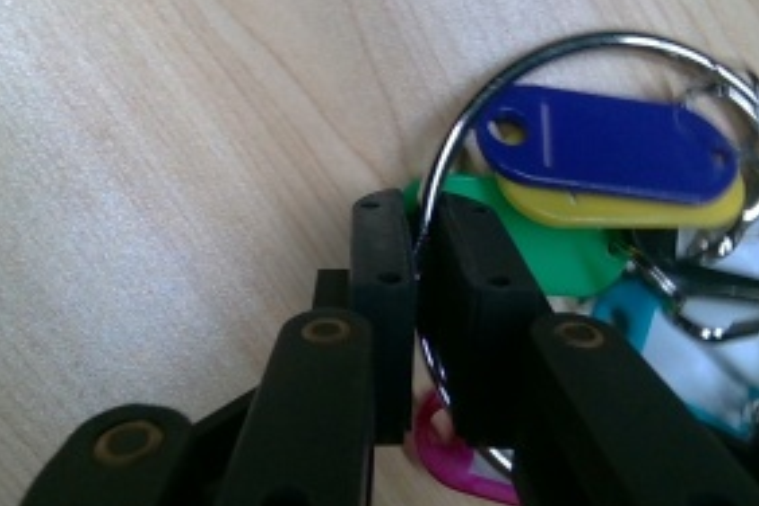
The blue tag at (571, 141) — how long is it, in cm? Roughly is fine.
5 centimetres, roughly.

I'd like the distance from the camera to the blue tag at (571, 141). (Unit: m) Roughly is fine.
Estimated at 0.10 metres.

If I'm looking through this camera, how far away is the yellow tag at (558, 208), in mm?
I'd say 103 millimetres.

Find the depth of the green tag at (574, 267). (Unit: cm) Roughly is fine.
Looks like 11 centimetres.

